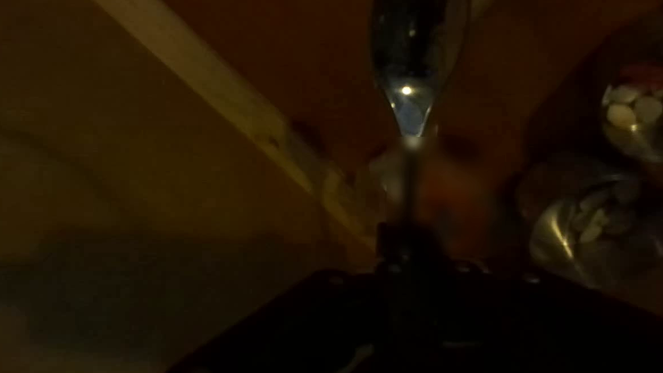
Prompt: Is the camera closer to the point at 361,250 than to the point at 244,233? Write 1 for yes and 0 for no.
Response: 0

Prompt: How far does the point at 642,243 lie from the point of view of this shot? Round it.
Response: 26cm

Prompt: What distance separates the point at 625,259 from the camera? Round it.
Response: 26cm

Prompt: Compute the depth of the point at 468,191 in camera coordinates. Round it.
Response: 29cm

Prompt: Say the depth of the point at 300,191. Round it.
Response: 27cm

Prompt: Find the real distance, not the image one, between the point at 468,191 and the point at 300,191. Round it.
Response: 12cm

